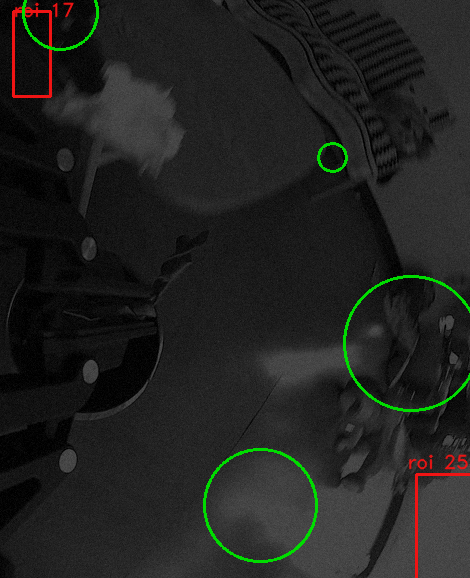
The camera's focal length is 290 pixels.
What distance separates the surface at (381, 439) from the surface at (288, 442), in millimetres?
552 millimetres.
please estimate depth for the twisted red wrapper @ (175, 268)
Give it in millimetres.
141 millimetres.
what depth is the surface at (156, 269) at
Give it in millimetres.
743 millimetres.
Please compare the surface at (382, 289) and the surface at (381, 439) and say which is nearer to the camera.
The surface at (381, 439).
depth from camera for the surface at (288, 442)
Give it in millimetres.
981 millimetres.
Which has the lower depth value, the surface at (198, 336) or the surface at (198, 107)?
The surface at (198, 107).
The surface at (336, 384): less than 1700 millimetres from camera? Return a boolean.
True
